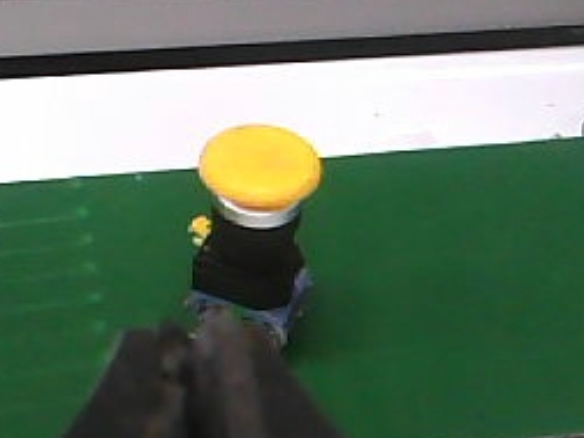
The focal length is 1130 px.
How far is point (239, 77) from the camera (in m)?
0.640
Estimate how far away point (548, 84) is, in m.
0.644
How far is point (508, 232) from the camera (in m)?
0.437
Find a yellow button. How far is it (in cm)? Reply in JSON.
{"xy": [263, 168], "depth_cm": 35.0}
